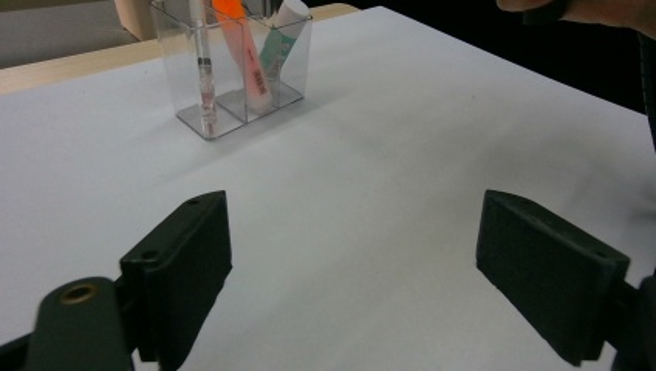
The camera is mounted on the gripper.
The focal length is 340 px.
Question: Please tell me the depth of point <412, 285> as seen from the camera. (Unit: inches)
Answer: about 8.9 inches

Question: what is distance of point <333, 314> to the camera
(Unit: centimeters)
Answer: about 20.4 centimeters

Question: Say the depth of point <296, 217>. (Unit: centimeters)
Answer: about 25.3 centimeters

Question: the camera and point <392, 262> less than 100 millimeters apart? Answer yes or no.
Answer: no

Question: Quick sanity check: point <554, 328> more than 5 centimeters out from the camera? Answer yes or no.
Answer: yes

